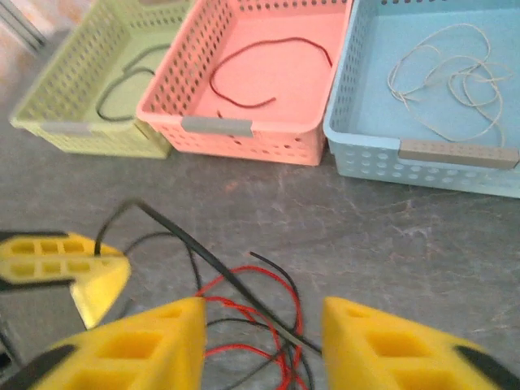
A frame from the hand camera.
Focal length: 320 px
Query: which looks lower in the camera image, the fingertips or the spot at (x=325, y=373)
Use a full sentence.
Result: In the camera image, the spot at (x=325, y=373) appears lower than the fingertips.
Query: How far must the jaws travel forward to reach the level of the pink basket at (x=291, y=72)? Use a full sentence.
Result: The pink basket at (x=291, y=72) lies ahead of the gripper tips, along the gripper axis, by 39.6 centimetres.
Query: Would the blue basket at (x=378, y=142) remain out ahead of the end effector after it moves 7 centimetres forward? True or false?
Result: true
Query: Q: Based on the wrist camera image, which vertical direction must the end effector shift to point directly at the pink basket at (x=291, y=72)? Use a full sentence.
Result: To point straight at the pink basket at (x=291, y=72), the robot's hand shifts in its camera picture up.
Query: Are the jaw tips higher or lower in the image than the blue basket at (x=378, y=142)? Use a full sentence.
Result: The jaw tips are lower in the image.
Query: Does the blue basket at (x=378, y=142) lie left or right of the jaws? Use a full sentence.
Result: Relative to the gripper, the blue basket at (x=378, y=142) is on the right.
